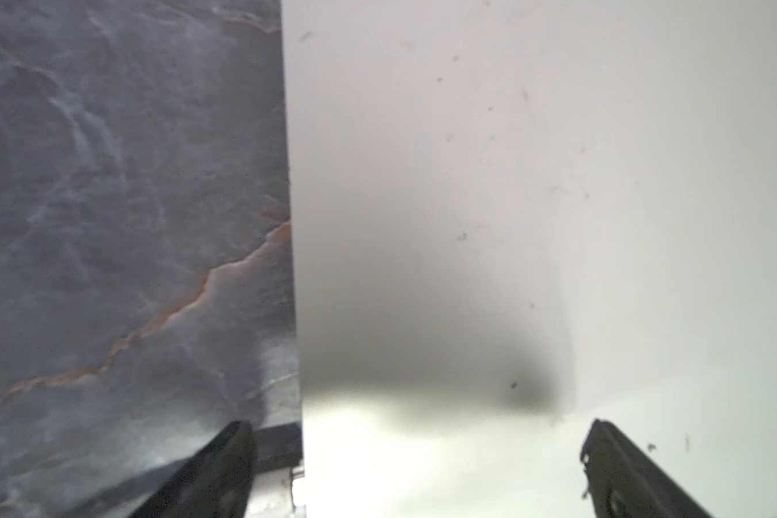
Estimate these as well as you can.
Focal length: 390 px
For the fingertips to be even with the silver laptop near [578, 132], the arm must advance 36mm.
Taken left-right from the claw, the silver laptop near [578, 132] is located 41mm to the right.
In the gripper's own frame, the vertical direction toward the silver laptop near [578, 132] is up.
